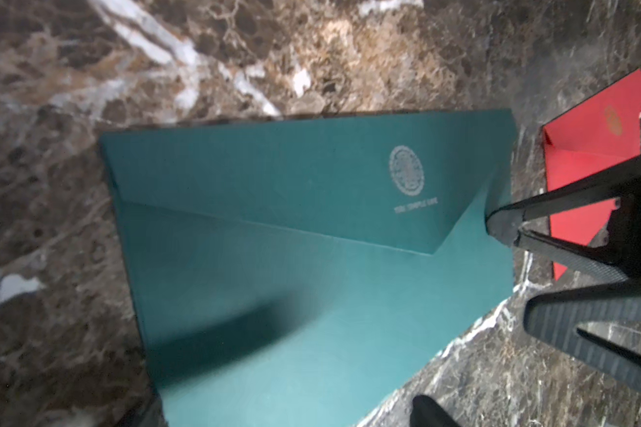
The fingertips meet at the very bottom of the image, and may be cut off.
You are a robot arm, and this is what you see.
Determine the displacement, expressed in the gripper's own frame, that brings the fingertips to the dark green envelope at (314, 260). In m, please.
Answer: Right 0.013 m, up 0.021 m, forward 0.041 m
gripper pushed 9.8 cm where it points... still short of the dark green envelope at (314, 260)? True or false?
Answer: False
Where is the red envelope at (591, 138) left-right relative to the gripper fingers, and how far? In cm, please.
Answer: Right 25.0 cm
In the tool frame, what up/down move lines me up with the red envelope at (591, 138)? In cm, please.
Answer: Up 2.7 cm
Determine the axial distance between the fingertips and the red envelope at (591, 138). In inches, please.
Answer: 7.9 in
